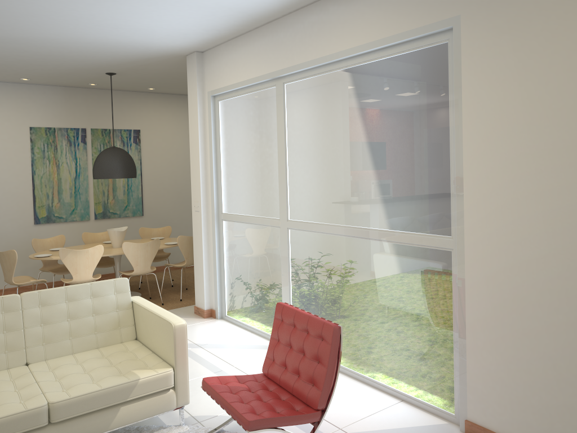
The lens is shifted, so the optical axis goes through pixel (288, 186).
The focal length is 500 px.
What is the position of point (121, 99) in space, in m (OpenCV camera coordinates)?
(-2.84, -1.49, 8.51)

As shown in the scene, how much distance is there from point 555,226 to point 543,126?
56cm

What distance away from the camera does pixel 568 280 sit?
8.86 ft

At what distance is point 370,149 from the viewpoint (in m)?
3.92

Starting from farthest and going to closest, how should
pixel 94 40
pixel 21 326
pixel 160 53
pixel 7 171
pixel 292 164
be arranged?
pixel 7 171 → pixel 160 53 → pixel 94 40 → pixel 292 164 → pixel 21 326

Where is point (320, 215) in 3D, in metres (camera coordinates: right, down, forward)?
(0.28, 0.26, 4.45)

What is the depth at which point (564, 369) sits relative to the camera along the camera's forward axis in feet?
8.99

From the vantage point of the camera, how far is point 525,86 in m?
2.84

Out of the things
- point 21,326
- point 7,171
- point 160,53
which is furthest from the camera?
point 7,171

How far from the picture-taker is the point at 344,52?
13.2 feet

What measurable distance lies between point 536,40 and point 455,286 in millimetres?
1610

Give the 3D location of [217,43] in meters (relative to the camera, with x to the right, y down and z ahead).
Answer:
(-0.80, -1.61, 5.60)

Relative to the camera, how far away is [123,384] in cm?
317

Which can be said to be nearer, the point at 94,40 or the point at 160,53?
the point at 94,40

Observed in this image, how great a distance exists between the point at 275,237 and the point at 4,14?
3174 millimetres

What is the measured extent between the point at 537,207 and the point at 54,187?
283 inches

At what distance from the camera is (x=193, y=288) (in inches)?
298

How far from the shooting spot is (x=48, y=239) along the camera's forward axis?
7.22 metres

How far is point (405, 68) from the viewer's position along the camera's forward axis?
361cm

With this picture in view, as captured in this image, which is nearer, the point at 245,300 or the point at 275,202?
the point at 275,202

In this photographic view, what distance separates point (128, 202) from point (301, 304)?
4875 millimetres

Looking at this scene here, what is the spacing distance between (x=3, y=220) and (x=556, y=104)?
750cm
